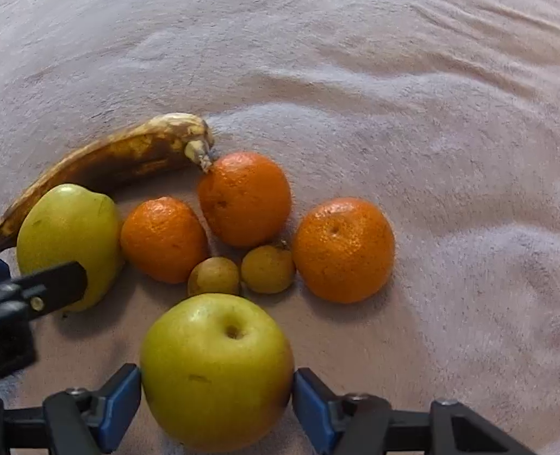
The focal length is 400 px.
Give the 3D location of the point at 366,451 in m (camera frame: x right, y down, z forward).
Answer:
(0.018, 0.041, 0.068)

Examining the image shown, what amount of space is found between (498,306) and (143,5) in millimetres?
397

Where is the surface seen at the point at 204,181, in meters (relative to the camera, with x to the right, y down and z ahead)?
(-0.035, -0.022, 0.190)

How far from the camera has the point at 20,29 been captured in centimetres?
41.6

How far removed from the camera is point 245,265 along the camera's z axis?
19.1cm

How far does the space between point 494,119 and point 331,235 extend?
14.2cm

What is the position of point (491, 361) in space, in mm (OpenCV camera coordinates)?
(101, 58, 164)

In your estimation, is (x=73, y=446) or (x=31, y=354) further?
(x=31, y=354)

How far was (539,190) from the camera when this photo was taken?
0.199 metres

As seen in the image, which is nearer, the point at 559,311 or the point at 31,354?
the point at 31,354

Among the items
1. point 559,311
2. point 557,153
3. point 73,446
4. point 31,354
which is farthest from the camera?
point 557,153

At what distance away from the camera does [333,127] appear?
0.777 ft

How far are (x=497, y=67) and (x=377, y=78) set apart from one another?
0.092 m

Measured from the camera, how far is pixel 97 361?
0.195 meters

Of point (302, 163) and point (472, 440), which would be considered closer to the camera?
point (472, 440)

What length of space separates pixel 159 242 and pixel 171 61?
0.177m

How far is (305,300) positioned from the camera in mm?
193

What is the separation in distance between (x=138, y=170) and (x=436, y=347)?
0.611ft

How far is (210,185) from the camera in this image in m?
0.186

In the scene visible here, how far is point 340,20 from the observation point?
0.282 m

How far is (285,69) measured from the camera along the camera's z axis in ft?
0.868

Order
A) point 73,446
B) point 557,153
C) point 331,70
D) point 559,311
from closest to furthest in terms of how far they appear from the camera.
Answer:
point 73,446, point 559,311, point 557,153, point 331,70

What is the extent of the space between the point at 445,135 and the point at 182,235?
0.518 ft
